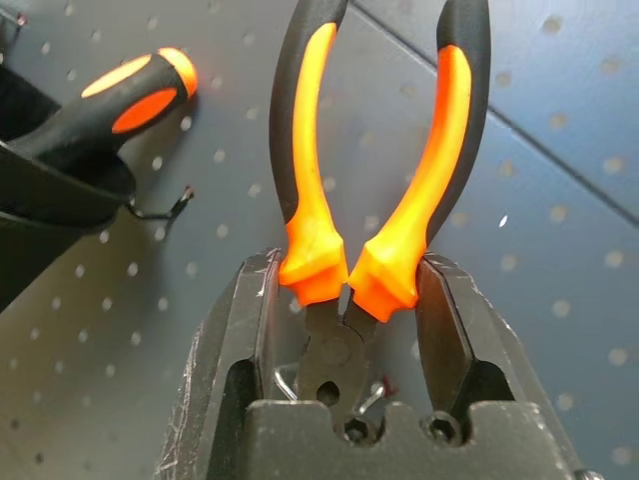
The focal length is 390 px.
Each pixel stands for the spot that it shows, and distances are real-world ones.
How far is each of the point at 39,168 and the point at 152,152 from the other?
9.3cm

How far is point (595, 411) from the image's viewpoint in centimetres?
14.0

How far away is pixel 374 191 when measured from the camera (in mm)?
164

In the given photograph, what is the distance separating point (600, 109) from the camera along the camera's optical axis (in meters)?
0.14

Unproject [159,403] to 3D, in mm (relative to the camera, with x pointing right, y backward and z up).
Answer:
(-77, -195, -80)

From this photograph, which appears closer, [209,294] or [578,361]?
[578,361]

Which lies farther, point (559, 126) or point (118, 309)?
point (118, 309)

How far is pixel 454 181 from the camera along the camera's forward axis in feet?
0.34

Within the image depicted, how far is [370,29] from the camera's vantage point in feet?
0.54

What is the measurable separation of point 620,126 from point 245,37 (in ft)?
0.51

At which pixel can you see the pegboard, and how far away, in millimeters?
(558, 230), 144 millimeters

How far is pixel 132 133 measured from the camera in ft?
0.54

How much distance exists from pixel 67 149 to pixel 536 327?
0.618ft

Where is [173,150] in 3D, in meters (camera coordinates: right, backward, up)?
(-0.069, -0.192, 0.044)

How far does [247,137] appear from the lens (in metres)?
0.18

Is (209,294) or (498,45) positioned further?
(209,294)

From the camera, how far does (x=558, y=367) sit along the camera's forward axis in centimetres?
14.3

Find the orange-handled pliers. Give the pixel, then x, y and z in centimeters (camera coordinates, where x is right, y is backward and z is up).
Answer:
[421,202], at (2.8, -10.5, 1.0)

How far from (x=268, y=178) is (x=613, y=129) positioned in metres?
0.13
